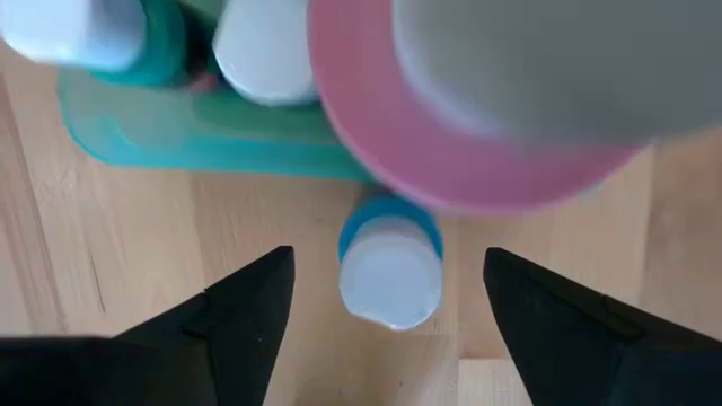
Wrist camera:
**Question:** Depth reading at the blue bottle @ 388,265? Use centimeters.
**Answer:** 9 centimeters

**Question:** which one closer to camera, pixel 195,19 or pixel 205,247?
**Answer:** pixel 195,19

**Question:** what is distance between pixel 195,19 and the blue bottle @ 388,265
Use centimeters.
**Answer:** 11 centimeters

